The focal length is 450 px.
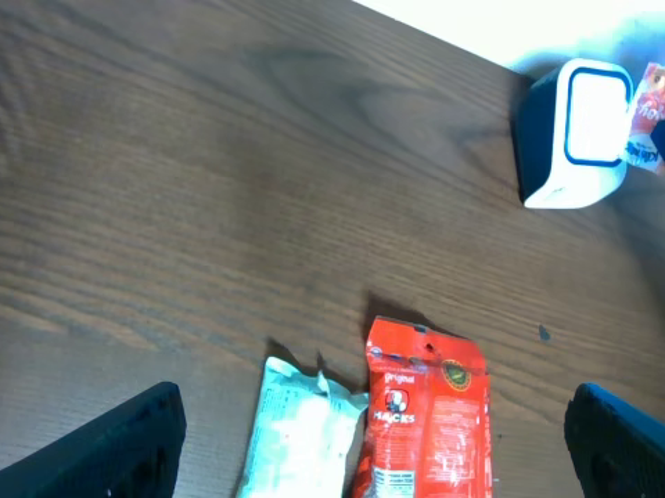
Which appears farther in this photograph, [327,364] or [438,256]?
[438,256]

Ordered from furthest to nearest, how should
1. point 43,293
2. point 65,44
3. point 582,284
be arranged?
1. point 582,284
2. point 65,44
3. point 43,293

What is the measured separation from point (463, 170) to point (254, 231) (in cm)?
20.8

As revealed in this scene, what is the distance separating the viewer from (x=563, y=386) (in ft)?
1.34

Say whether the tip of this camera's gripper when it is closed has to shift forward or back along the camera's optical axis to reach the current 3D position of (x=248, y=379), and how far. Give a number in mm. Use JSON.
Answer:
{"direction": "forward", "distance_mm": 249}

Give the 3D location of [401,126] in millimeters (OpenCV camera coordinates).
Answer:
(65, -116, 421)

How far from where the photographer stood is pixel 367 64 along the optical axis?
0.42 m

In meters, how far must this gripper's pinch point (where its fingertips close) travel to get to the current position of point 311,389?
0.24

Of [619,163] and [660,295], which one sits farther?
[660,295]

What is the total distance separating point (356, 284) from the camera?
0.38m

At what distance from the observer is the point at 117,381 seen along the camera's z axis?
12.72 inches

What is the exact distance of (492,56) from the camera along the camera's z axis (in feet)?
1.51

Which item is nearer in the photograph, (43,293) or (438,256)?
(43,293)

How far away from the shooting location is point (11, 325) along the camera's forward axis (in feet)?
1.03

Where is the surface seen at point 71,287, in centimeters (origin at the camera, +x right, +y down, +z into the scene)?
(-18.1, 2.6, 32.8)

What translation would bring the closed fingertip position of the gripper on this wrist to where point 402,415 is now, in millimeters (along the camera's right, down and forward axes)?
(44, 88, 230)

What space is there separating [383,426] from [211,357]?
0.446ft

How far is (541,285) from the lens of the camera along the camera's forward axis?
0.42 meters

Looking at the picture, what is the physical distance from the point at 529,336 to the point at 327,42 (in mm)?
335

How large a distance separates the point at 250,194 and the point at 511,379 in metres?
0.28

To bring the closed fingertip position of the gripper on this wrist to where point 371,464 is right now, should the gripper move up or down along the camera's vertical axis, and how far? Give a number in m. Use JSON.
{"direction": "down", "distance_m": 0.120}

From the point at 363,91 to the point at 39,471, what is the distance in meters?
0.40

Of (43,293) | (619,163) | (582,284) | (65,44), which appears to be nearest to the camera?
(43,293)

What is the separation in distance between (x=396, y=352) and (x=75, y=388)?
224 mm

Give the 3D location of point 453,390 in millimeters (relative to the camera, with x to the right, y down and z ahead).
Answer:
(95, 111, 343)

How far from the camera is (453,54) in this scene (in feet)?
1.49

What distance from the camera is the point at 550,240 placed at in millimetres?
438
